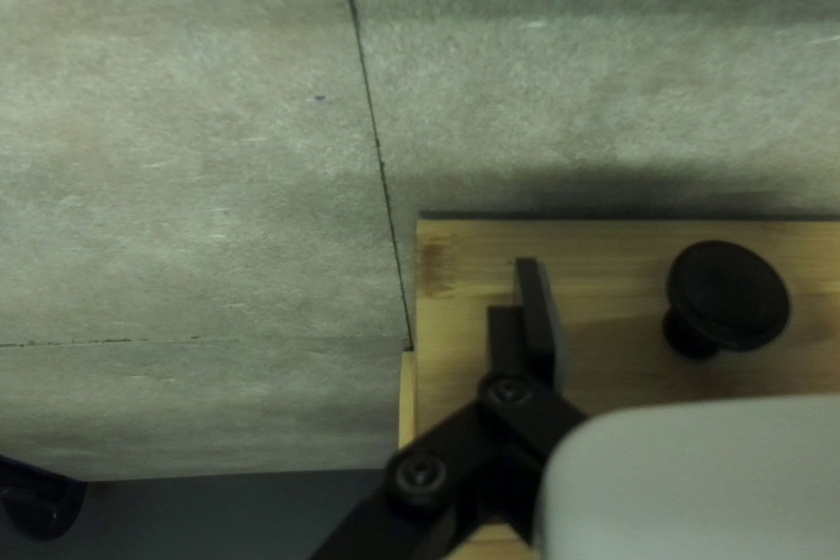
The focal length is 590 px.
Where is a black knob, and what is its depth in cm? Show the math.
Position in the image: (726, 294)
Edges: (668, 300), (789, 300)
Size in pixels = 789 − 668 = 121 px
Real size ≈ 3.2 cm
Distance = focal length × real size / size in pixels = 590 × 3.2 / 121 = 15.6 cm
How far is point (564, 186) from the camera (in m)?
0.177
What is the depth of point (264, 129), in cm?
14.9
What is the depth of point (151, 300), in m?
0.228
